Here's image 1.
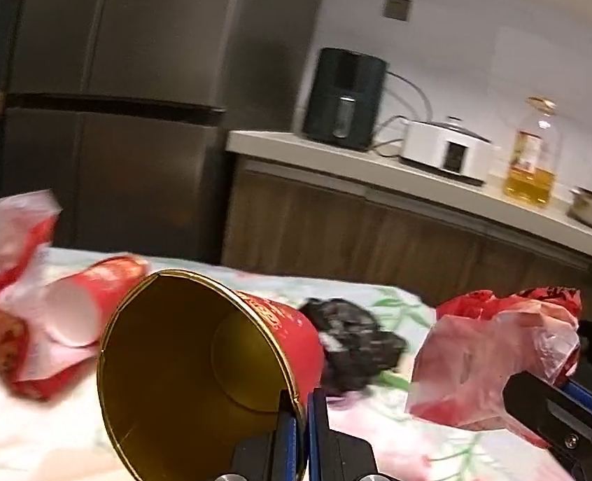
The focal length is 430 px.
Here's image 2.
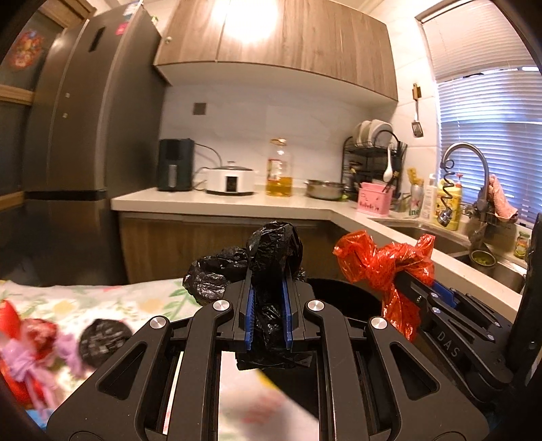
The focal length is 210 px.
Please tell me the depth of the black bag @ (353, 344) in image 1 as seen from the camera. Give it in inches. Roughly 13.0 in.
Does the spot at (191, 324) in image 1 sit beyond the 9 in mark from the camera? Nope.
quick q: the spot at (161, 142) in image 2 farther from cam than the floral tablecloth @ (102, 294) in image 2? Yep.
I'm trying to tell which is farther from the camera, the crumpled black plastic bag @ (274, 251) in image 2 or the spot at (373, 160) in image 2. The spot at (373, 160) in image 2.
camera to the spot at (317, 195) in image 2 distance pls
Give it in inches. Roughly 47.8 in.
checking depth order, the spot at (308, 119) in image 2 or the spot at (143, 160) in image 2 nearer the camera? The spot at (143, 160) in image 2.
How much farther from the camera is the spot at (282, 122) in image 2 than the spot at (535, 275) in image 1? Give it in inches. 15.8 in.
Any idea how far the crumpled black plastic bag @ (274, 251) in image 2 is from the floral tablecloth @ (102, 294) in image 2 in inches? Roughly 19.6 in.
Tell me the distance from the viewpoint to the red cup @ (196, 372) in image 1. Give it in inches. Roughly 6.1 in.
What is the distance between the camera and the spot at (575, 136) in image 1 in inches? Roughly 49.5 in.
